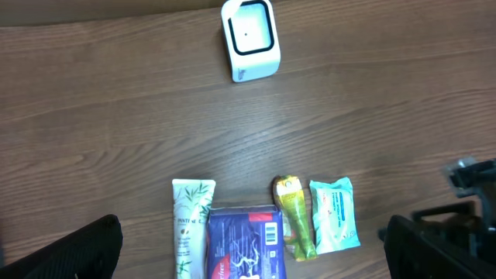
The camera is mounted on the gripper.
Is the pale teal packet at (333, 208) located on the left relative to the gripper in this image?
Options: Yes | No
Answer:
No
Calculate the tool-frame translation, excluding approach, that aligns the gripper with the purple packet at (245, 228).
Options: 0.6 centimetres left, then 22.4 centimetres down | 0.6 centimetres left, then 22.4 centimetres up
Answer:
0.6 centimetres left, then 22.4 centimetres down
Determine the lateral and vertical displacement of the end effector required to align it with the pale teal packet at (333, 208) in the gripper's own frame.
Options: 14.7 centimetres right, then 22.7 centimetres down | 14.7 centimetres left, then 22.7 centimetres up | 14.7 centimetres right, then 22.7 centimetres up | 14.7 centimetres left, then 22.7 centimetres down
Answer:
14.7 centimetres right, then 22.7 centimetres down
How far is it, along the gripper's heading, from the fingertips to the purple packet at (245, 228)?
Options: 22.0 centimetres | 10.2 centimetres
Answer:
22.0 centimetres
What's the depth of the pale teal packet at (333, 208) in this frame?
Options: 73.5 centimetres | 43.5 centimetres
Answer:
43.5 centimetres
